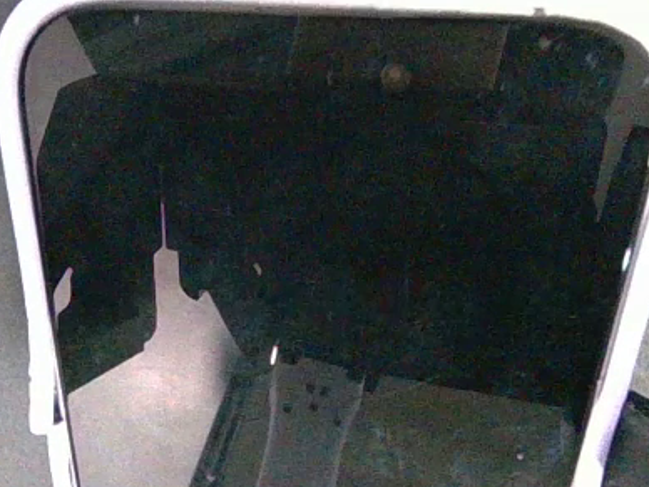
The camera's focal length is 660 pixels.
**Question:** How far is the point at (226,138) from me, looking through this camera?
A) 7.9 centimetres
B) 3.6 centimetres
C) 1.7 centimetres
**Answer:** A

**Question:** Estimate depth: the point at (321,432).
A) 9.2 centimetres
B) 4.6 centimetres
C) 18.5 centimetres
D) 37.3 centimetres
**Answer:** A

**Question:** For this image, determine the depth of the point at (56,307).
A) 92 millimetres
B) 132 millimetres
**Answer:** A

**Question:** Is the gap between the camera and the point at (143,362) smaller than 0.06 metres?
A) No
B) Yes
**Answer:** A

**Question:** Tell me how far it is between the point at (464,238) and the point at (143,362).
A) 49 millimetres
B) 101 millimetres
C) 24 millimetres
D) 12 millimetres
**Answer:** A

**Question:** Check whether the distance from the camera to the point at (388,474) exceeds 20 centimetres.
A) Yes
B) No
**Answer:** B

